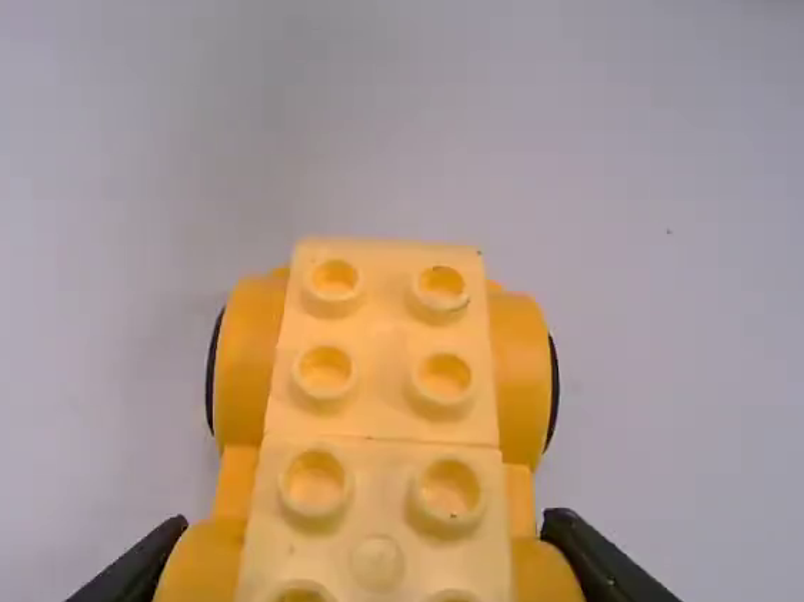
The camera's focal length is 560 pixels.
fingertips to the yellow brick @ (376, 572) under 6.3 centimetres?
yep
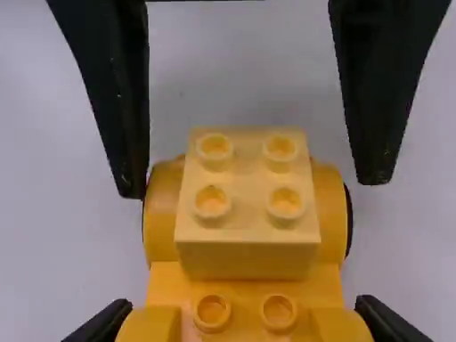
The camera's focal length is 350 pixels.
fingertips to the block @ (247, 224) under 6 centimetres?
yep
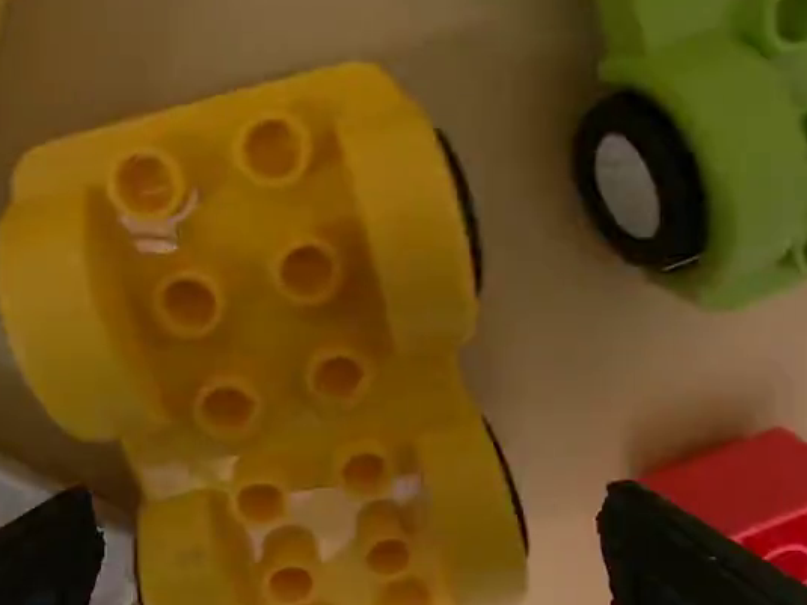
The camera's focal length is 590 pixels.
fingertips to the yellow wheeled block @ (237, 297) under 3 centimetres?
nope
